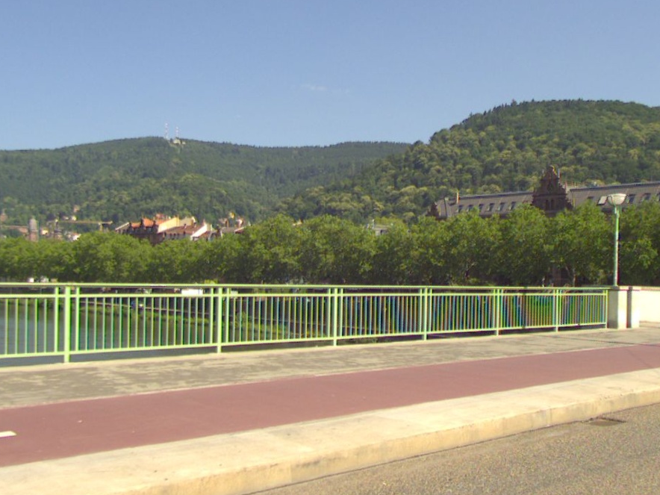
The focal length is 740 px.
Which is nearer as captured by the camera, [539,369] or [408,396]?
[408,396]

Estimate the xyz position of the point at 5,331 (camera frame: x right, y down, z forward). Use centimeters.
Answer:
(-404, 100, 902)

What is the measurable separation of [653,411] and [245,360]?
530cm

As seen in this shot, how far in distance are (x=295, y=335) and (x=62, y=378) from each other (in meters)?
4.67

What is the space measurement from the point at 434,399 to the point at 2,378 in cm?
491

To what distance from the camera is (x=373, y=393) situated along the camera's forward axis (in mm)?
8221

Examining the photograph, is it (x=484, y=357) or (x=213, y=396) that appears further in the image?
(x=484, y=357)

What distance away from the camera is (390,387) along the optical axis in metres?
8.67

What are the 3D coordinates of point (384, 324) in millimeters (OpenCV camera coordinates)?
(1015, 1402, 13933)

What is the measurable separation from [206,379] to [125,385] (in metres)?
0.98

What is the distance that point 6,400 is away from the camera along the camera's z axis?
705 cm

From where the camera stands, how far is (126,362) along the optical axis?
32.8ft

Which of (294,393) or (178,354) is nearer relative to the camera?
(294,393)

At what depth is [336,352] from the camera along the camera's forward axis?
11.9 metres

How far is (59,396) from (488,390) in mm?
4815

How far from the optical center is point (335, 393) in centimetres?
821

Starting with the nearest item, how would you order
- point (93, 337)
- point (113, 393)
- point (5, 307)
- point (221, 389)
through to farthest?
point (113, 393)
point (221, 389)
point (5, 307)
point (93, 337)

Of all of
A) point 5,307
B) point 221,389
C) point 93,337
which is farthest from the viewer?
point 93,337

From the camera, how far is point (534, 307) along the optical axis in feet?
57.1

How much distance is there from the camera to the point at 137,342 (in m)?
10.4

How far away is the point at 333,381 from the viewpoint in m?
8.91

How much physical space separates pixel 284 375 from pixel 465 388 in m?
2.22

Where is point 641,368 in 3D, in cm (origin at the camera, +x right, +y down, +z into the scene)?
(470, 176, 1135)
